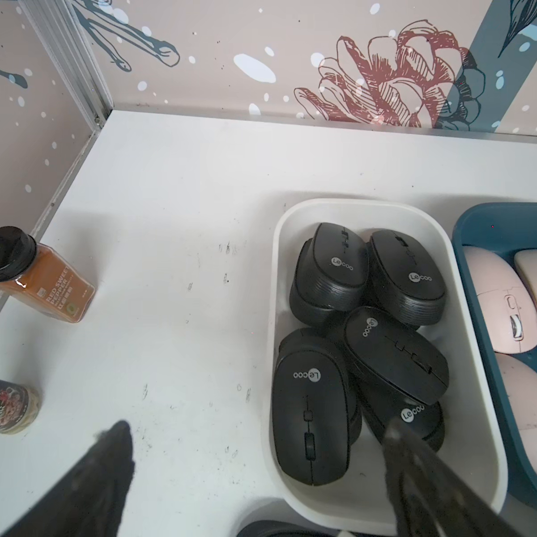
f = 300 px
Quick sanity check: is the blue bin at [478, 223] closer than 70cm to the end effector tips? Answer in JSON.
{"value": true}
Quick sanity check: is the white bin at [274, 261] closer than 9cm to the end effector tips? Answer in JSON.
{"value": false}
